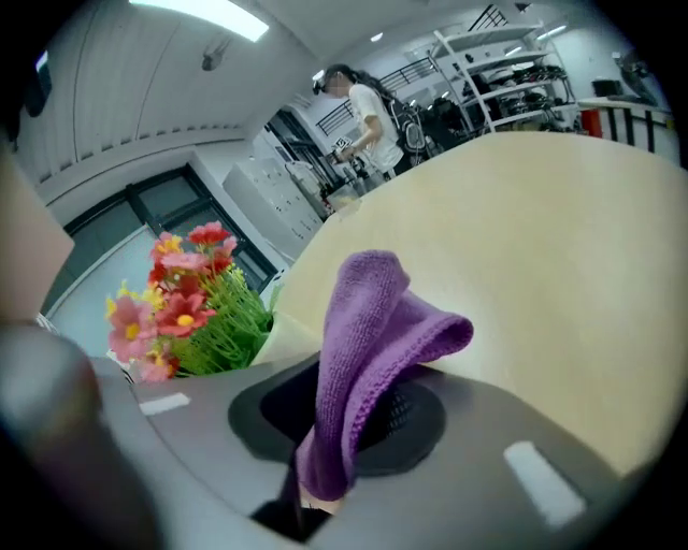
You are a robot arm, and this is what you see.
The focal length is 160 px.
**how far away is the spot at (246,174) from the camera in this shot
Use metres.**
approximately 1.638 metres

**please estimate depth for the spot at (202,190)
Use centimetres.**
approximately 183.2 centimetres

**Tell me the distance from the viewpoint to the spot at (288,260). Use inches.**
approximately 92.3 inches

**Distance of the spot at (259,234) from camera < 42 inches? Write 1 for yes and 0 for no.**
0

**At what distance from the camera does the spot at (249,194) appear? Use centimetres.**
approximately 178.8 centimetres

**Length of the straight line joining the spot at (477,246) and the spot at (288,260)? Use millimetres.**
approximately 2368 millimetres

